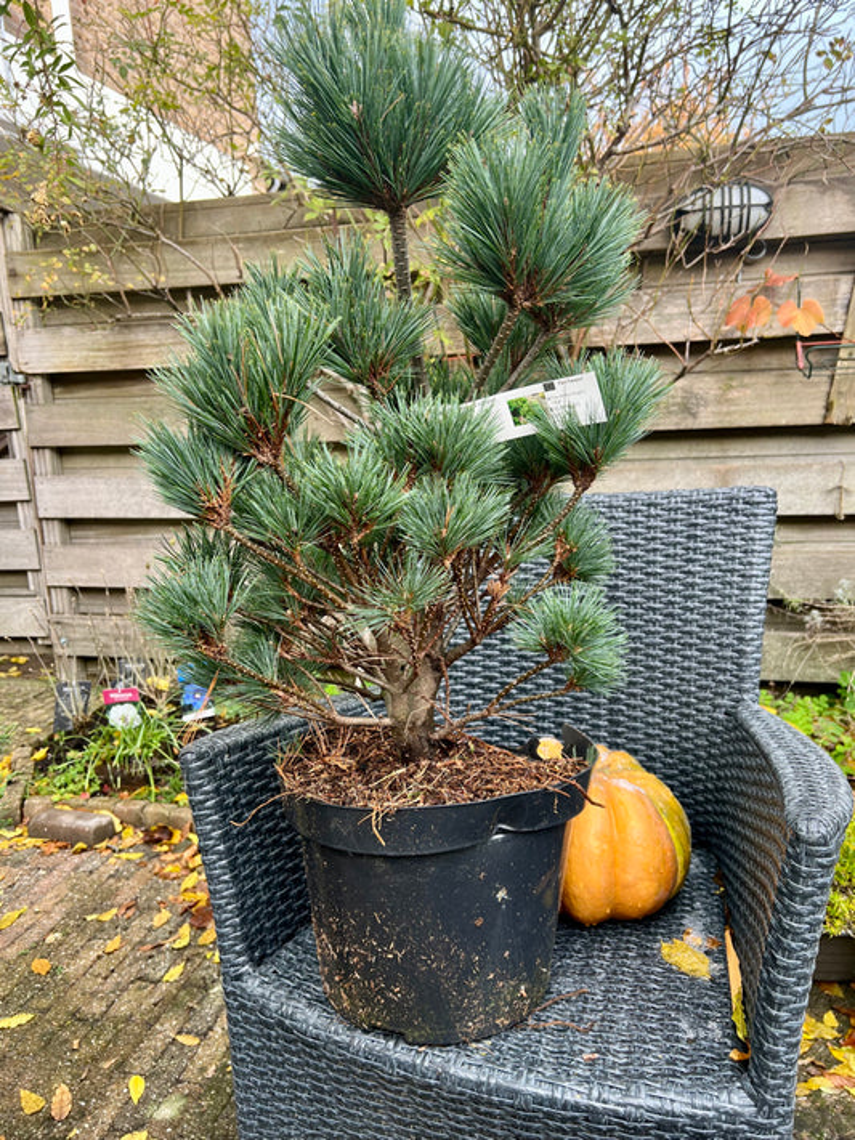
Has the spot at pixel (815, 105) got more than 500 centimeters of space between it and the camera? no
Say the depth of the spot at pixel (294, 895). Roughly is fine. 104 centimeters
How far into the scene is the orange pumpkin, counting from the camera? Roughly is fine. 107 centimeters
Determine the distance from the white plant label tag at (549, 400) to the paving stone at (71, 826). Roughly is fine. 166 centimeters
In this photo, does the spot at pixel (823, 220) lie less than 250 centimeters from the point the shot was taken from? yes
the depth at the black plastic pot? Roughly is fine. 85 centimeters
The white plant label tag is how far from the camera? Roughly is fine. 84 centimeters
